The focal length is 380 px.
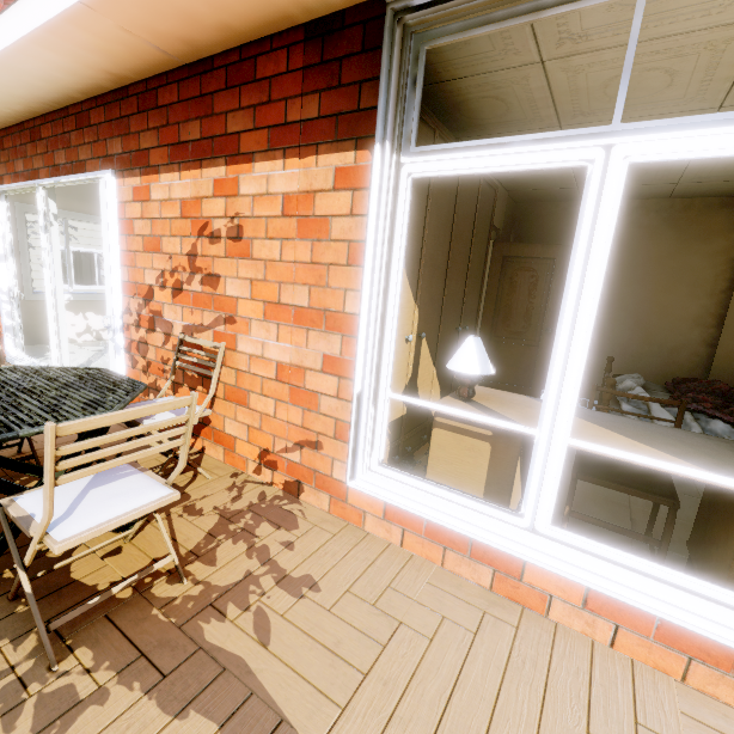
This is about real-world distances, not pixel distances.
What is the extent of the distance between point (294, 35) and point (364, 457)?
2.31 meters

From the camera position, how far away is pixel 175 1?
191cm

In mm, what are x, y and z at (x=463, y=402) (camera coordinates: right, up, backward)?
(551, -203, -2193)

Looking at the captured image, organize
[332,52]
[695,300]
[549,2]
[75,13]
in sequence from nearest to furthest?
[549,2] → [332,52] → [75,13] → [695,300]

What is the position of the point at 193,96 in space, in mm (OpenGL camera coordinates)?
(-1144, 1779, -2513)

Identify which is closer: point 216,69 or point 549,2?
point 549,2

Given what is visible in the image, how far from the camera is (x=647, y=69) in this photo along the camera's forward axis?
230 centimetres

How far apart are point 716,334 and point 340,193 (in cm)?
543

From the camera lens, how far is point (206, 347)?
111 inches

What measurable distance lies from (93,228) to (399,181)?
15.5 meters

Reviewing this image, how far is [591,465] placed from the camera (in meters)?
2.22

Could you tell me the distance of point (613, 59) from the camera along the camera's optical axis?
2.22 meters

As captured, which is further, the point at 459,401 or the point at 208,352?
the point at 208,352

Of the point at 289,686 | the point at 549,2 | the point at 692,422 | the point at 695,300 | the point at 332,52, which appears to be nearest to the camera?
the point at 289,686

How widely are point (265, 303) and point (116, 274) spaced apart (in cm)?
178

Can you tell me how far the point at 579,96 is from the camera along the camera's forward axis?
2.66m

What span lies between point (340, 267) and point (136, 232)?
205cm

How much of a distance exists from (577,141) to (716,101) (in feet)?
6.86

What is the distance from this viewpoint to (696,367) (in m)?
5.03

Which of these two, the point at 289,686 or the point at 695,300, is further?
the point at 695,300

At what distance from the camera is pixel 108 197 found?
10.4 feet

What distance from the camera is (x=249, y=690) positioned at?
4.38ft

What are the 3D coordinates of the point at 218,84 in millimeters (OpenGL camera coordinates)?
(-926, 1759, -2379)
